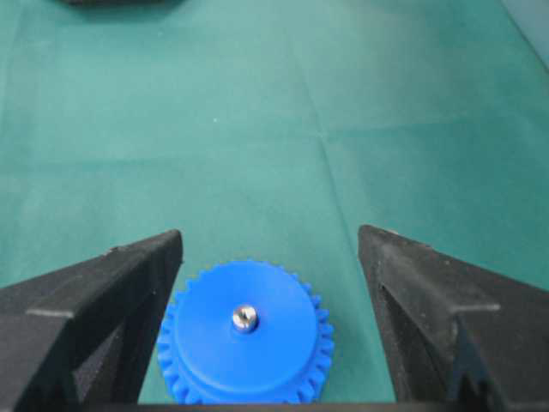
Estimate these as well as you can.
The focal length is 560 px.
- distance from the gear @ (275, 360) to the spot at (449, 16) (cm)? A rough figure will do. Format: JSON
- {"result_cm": 38}
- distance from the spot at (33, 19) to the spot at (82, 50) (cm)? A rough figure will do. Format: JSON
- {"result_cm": 7}
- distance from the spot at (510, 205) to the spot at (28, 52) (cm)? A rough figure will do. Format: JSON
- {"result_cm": 39}
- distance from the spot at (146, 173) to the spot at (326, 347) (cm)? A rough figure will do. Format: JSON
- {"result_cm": 18}
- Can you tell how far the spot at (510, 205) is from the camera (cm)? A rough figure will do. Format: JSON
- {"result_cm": 38}
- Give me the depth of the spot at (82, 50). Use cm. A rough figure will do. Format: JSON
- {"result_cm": 46}
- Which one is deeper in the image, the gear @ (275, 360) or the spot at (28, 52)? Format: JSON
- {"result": "spot at (28, 52)"}
